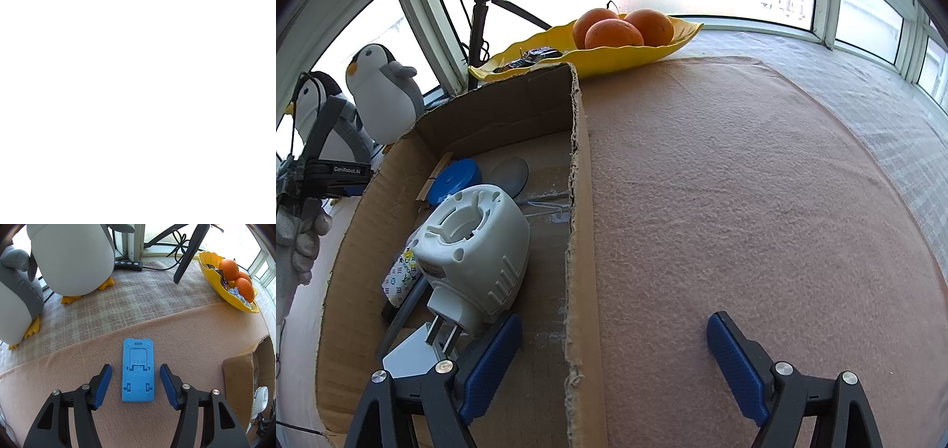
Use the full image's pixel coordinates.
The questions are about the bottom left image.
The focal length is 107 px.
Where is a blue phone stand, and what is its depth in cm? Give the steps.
Pixel: (138, 370)
Opposite edges: (122, 370), (154, 370)
Size in pixels = 154 − 122 = 32 px
Physical size ≈ 3.7 cm
Depth = focal length × physical size ÷ size in pixels = 107 × 3.7 ÷ 32 = 12.4 cm
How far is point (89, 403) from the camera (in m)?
0.061
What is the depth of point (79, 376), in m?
0.119
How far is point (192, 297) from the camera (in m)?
0.166
